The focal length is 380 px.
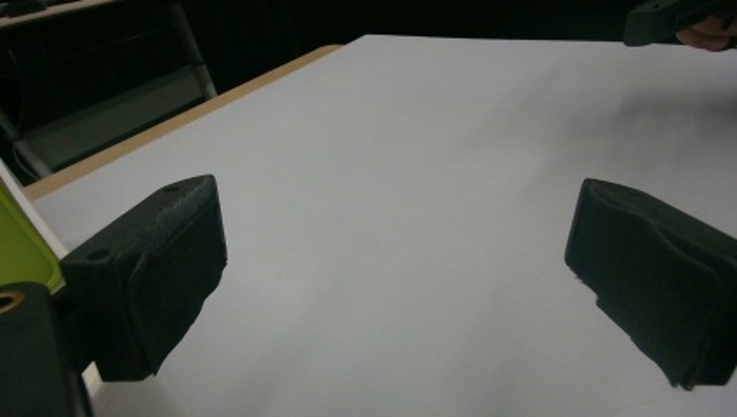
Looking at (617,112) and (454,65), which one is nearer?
(617,112)

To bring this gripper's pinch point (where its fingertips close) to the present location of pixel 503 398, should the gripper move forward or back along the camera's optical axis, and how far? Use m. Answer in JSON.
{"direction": "forward", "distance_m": 0.048}

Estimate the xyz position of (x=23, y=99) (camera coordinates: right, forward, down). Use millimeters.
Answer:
(-1278, 1389, -405)

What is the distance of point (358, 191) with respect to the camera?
0.959 feet

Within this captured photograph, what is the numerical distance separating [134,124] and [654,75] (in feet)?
6.077

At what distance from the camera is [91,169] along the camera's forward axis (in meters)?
0.430

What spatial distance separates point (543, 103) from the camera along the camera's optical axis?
14.65 inches

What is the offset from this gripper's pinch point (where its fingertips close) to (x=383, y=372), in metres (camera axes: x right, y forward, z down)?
(-0.003, 0.064, 0.074)

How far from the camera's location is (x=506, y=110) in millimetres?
369

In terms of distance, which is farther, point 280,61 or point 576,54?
point 280,61

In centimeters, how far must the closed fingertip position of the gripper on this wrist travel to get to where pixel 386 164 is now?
21.2

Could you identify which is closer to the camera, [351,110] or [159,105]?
[351,110]

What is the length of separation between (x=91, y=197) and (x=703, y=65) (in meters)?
0.622

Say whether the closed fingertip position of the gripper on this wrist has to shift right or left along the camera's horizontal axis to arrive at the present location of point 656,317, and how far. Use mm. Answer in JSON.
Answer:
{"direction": "right", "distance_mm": 44}

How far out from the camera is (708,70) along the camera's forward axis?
38.1cm

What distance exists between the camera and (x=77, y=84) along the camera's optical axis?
1.546 m

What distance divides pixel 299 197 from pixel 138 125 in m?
1.716

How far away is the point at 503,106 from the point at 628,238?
331mm

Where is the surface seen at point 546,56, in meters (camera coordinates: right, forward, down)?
(0.224, 0.471, -0.192)

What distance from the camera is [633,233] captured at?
73mm

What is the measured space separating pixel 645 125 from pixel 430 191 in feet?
0.655

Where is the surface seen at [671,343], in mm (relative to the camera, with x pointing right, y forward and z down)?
(55, 68, 24)

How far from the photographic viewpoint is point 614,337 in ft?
0.569

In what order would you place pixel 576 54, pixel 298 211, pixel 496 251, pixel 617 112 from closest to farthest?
pixel 496 251 < pixel 298 211 < pixel 617 112 < pixel 576 54

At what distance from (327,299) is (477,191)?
13.4cm

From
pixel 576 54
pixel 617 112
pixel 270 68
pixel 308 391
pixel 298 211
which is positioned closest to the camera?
pixel 308 391

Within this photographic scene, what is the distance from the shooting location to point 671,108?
0.332 meters
